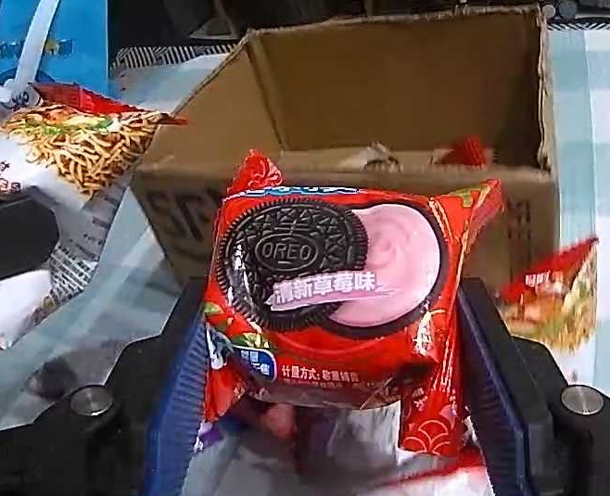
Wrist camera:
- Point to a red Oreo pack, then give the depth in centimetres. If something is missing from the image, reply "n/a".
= (336, 282), 10.4 centimeters
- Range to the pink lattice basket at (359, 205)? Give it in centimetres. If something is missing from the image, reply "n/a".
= n/a
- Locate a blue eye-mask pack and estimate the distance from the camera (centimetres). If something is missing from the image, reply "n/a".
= n/a
